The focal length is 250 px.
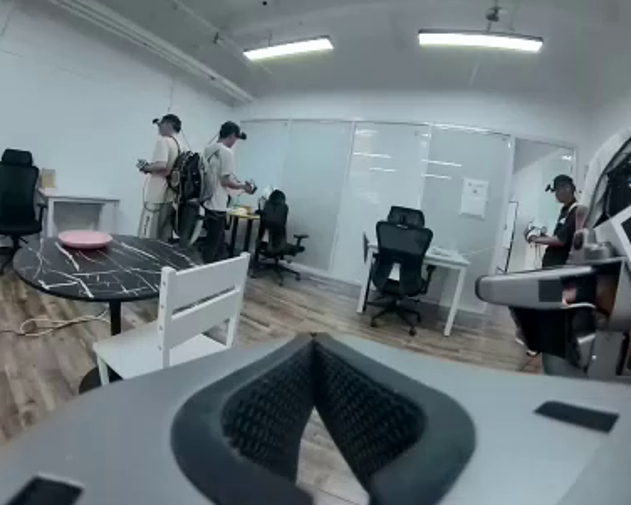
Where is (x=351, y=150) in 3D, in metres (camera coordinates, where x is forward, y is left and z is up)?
(3.414, -0.527, 1.459)

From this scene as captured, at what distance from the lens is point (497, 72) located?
2.521 meters

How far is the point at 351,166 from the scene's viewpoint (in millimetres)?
3436

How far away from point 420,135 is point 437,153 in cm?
34.3

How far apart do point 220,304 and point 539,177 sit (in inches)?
152.16

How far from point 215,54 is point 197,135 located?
4.697 ft

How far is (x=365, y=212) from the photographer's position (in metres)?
3.434

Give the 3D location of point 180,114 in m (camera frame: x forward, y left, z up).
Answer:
(3.219, 2.082, 2.057)

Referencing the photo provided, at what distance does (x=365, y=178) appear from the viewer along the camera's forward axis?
11.101 feet

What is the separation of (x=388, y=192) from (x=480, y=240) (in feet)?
4.458

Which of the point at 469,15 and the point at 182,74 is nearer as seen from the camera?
the point at 469,15

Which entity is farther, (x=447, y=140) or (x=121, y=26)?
(x=447, y=140)

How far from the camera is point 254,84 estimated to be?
3.914m

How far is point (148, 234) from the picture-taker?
7.056 feet

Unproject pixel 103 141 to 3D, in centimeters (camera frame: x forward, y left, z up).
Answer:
(236.6, 263.7, 128.3)

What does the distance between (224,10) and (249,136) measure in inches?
82.25

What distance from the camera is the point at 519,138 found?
2.569m

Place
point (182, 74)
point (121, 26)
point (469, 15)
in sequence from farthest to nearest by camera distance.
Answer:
point (182, 74) > point (469, 15) > point (121, 26)

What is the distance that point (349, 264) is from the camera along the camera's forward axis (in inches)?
140.77

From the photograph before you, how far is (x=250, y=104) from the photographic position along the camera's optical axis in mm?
3979

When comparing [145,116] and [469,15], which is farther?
[145,116]

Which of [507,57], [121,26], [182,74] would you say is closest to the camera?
[121,26]

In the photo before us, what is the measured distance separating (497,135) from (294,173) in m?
2.947
